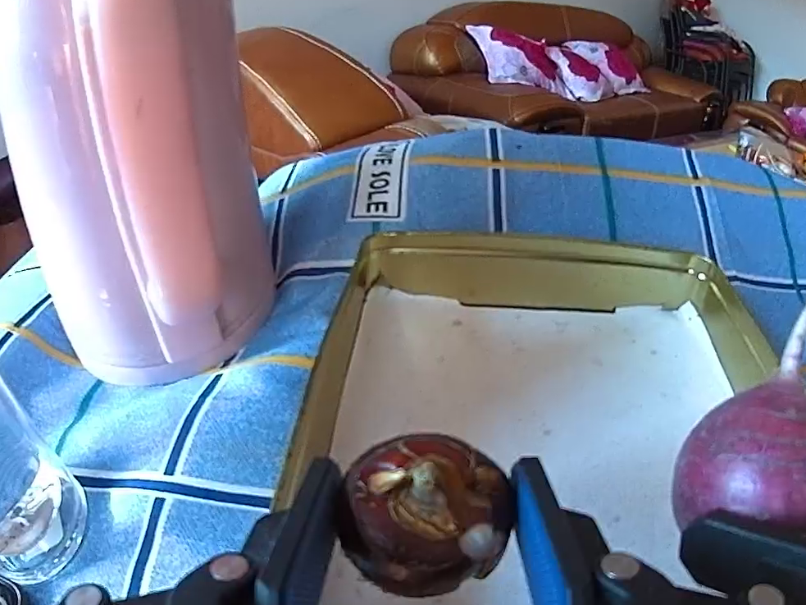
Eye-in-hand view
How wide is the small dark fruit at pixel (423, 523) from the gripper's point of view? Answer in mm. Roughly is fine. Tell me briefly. Measured across, the small dark fruit at pixel (423, 523) comes to 37 mm.
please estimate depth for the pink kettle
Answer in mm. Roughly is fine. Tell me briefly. The pink kettle has a depth from the camera of 99 mm.
